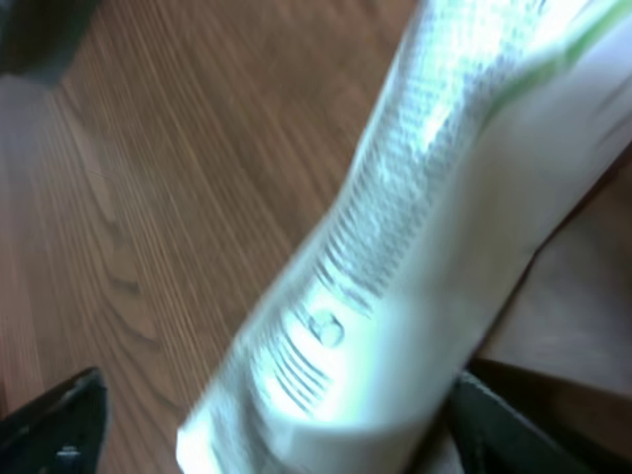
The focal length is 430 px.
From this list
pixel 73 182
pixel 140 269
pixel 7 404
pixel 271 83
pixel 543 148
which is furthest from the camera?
pixel 7 404

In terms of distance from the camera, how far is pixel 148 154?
0.659ft

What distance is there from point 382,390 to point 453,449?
28mm

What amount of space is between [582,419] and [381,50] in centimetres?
10.8

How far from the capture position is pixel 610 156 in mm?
89

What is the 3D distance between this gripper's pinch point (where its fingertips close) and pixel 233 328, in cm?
6.4

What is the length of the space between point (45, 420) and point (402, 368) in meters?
0.070

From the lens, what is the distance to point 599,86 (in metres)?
0.082

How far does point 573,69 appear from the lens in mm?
80

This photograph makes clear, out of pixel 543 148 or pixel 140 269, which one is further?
pixel 140 269

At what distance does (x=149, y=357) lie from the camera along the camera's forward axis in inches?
7.26

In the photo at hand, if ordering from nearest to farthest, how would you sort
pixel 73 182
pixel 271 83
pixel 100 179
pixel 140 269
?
pixel 271 83, pixel 140 269, pixel 100 179, pixel 73 182

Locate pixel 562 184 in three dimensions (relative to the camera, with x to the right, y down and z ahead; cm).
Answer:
(5.0, -1.1, 9.1)

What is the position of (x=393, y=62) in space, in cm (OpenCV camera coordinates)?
(2.2, -5.1, 12.8)

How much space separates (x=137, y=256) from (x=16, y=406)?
0.175m

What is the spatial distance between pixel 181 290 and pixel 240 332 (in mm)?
39

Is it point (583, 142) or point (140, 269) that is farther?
point (140, 269)

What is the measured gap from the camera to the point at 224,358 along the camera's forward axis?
15.6cm

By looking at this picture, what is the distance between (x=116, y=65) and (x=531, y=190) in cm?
22.6

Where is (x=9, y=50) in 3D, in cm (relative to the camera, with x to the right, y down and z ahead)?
(-18.3, -11.1, 23.7)

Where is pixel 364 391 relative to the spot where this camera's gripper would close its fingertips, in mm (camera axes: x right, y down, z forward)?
(19, 0, 3)

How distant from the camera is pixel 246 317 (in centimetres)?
15.2

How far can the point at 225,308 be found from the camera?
15.8 cm

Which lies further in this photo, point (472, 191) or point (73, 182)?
point (73, 182)

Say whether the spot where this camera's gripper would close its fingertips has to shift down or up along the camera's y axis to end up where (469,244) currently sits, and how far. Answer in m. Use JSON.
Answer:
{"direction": "up", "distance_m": 0.033}

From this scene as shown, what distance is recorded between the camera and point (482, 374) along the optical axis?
0.106 m

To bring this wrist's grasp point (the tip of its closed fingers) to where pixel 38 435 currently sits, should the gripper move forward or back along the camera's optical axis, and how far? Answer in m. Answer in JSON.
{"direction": "back", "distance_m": 0.029}
